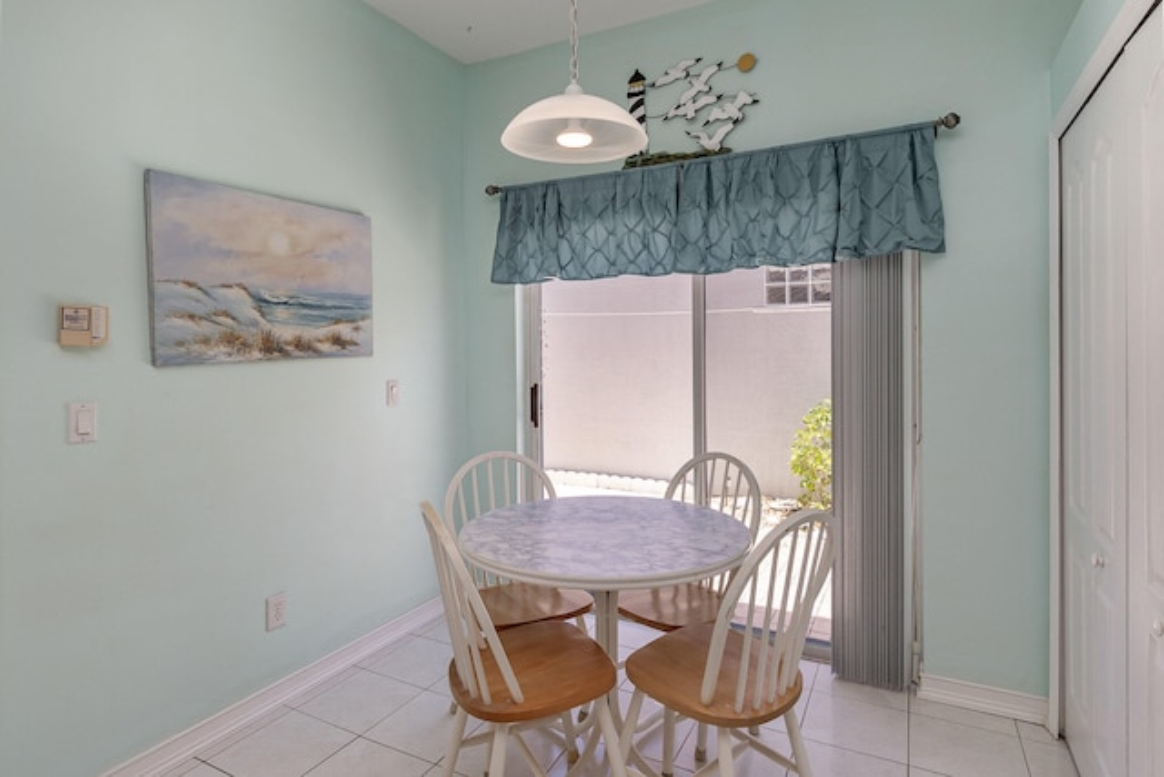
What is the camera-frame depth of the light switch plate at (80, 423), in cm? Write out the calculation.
Edges: (82, 402), (82, 444)
Real size parallel to the image plane ≈ 11.9 cm
Size in pixels = 444 − 402 = 42 px
Focal length ≈ 640 px
Distance = focal length × real size / size in pixels = 640 × 11.9 / 42 = 181.3 cm
